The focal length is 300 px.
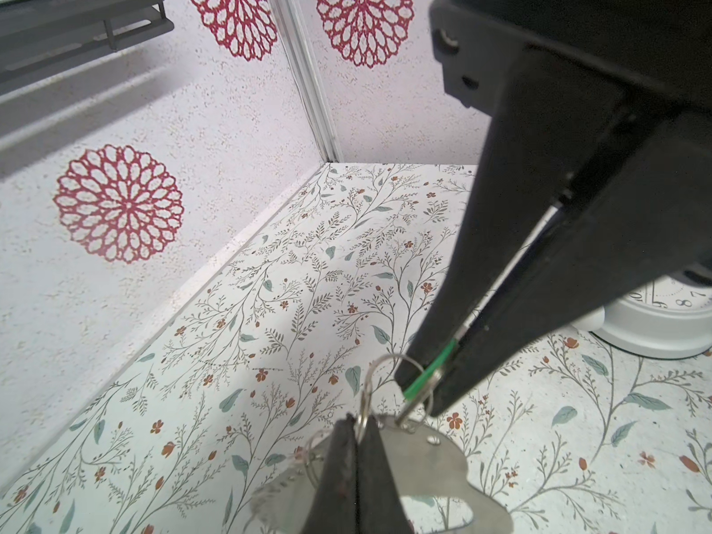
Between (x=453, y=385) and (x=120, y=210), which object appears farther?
(x=120, y=210)

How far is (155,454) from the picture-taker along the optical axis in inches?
13.88

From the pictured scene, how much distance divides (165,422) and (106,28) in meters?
0.438

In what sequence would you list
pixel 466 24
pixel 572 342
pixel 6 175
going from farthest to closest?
pixel 6 175 > pixel 572 342 > pixel 466 24

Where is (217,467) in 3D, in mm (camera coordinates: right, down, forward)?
(-148, 201, 322)

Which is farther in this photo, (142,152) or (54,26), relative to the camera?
(142,152)

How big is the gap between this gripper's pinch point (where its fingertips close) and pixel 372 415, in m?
0.009

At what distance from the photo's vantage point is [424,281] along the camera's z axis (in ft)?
1.367

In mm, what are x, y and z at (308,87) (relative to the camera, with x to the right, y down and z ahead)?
(-113, -394, 696)

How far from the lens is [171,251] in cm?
53.8

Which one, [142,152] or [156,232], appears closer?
[142,152]

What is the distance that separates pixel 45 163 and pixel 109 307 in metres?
0.208

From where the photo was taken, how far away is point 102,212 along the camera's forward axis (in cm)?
44.5

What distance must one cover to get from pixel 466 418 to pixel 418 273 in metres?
0.192

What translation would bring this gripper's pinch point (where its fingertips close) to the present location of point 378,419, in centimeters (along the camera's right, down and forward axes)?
(0.8, -0.7, -0.4)

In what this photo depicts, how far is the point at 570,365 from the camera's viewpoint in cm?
29.5

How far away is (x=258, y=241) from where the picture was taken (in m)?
0.606

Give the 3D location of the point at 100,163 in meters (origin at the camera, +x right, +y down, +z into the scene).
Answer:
(-0.373, -0.143, 0.433)

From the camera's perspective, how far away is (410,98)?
62.3 centimetres

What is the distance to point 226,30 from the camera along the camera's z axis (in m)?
0.547

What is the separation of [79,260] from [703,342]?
28.79 inches

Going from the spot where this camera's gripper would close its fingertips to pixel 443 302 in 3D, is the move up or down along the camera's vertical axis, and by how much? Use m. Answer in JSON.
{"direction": "up", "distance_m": 0.042}

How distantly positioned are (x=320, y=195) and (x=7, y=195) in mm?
468

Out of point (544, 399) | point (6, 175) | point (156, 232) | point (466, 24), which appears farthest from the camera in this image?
point (156, 232)

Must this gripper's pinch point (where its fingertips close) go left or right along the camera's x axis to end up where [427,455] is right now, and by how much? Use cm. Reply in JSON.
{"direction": "right", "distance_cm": 2.3}

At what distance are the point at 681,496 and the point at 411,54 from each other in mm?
653

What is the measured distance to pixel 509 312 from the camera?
2.55 inches
